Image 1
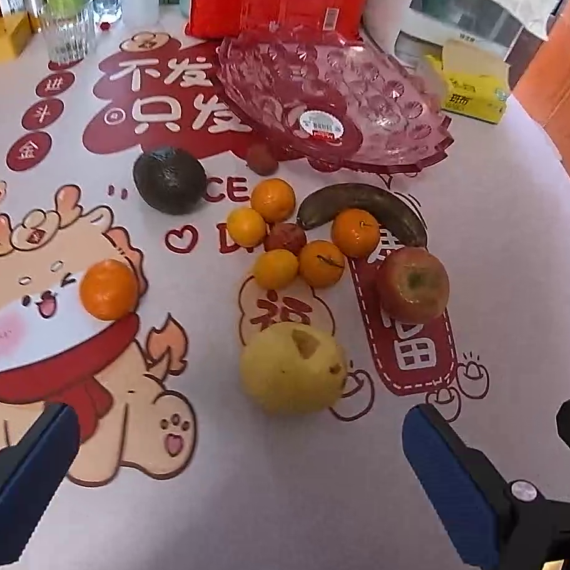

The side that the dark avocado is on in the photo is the left.
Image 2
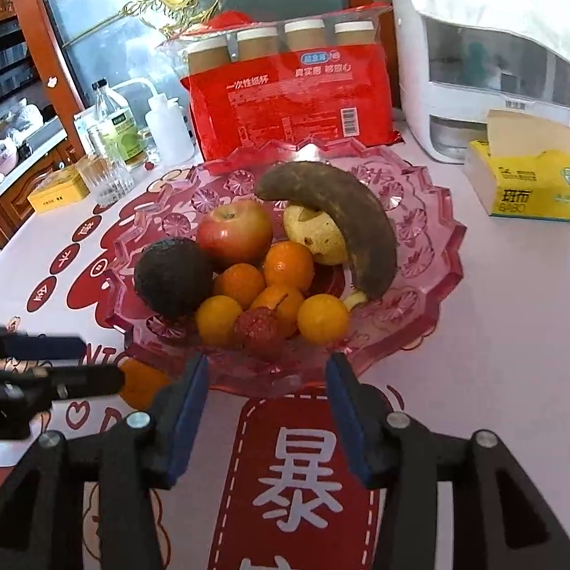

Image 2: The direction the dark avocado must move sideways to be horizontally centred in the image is right.
